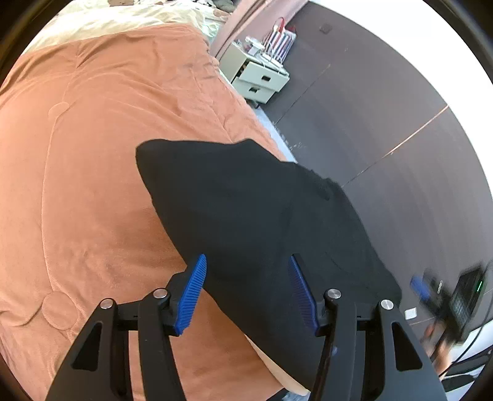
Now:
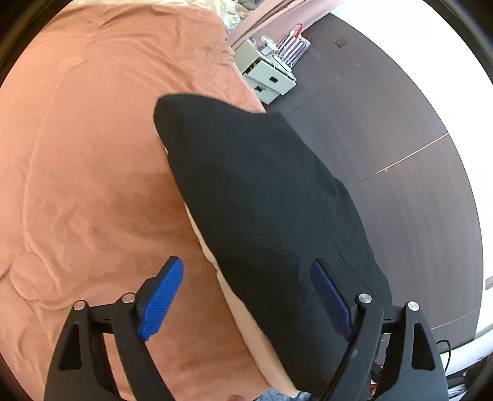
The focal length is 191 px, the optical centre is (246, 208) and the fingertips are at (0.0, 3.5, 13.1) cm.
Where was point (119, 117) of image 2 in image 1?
[112, 157]
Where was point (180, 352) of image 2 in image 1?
[193, 360]
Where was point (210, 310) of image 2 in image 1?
[217, 323]
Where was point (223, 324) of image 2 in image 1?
[230, 334]
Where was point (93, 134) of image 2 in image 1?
[92, 179]
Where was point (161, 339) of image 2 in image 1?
[176, 350]
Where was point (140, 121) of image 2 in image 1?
[132, 157]
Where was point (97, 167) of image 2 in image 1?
[101, 210]
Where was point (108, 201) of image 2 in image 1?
[116, 240]
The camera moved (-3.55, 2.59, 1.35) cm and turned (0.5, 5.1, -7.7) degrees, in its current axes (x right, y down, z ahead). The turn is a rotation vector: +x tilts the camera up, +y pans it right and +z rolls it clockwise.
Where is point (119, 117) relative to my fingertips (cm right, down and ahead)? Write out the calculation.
In image 1: (112, 157)
Lens distortion: too large to triangulate
Depth ≈ 21.2 cm
Right of the camera ≈ -18.8 cm
Down from the camera ≈ -13.6 cm
From the fingertips = (right, down, depth) - fingertips = (-18.8, -13.6, 21.2) - (0.0, 3.5, 13.1) = (-18.8, -17.1, 8.1) cm
Would the fingertips close on that exact spot? no
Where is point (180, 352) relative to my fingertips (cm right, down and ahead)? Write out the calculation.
In image 1: (193, 360)
Lens distortion: too large to triangulate
Depth ≈ 15.4 cm
Right of the camera ≈ -7.1 cm
Down from the camera ≈ 15.5 cm
From the fingertips = (right, down, depth) - fingertips = (-7.1, 15.5, 15.4) - (0.0, 3.5, 13.1) = (-7.1, 12.0, 2.3) cm
Would the fingertips close on that exact spot? no
